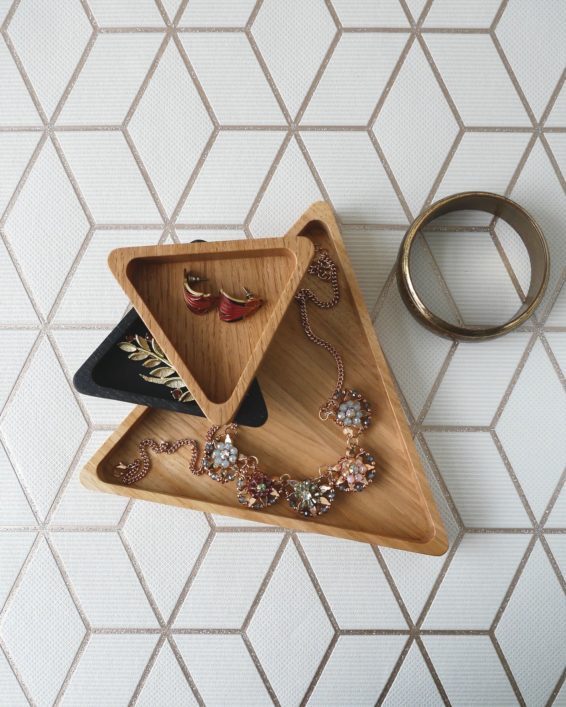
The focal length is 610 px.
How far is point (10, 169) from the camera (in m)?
0.347
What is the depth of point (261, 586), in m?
0.335
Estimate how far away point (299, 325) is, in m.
0.314
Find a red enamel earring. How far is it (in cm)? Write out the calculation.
Pixel: (237, 306)
Edges: (218, 309), (264, 300)
Size in the image = sqrt((264 - 218)^2 + (309 - 300)^2) = 47 px
Physical size: about 2.0 cm
Distance = focal length * physical size / size in the image = 610 * 2.0 / 47 = 26.0 cm
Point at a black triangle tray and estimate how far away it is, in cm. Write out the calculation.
Pixel: (141, 391)
Edges: (87, 360), (266, 419)
Size in the image = sqrt((266 - 87)^2 + (419 - 360)^2) = 188 px
Physical size: about 8.7 cm
Distance = focal length * physical size / size in the image = 610 * 8.7 / 188 = 28.2 cm
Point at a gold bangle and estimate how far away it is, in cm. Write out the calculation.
Pixel: (514, 222)
Edges: (414, 316), (530, 215)
Size in the image = sqrt((530 - 414)^2 + (316 - 215)^2) = 154 px
Physical size: about 8.0 cm
Distance = focal length * physical size / size in the image = 610 * 8.0 / 154 = 31.7 cm
